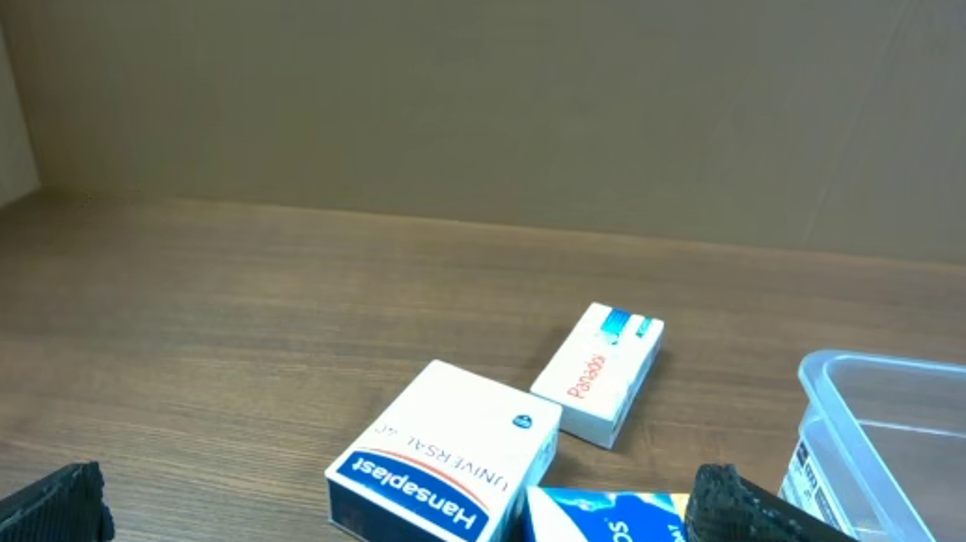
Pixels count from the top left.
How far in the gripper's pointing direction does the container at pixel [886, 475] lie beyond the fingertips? About 7.6 centimeters along the axis.
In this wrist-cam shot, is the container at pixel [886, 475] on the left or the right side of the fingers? Easy: right.
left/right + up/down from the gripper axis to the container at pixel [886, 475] It's 15.8 centimeters to the right and 7.0 centimeters down in the gripper's frame.
